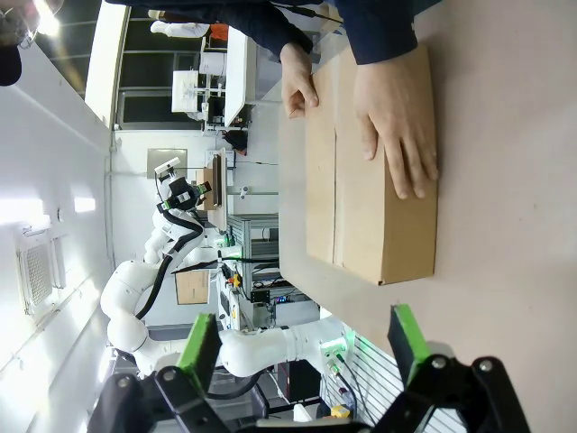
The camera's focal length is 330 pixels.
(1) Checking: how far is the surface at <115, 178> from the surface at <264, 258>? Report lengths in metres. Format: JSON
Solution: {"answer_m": 4.32}
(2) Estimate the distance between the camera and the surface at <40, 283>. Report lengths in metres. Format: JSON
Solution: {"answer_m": 2.30}
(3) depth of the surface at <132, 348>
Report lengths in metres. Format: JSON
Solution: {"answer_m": 0.80}
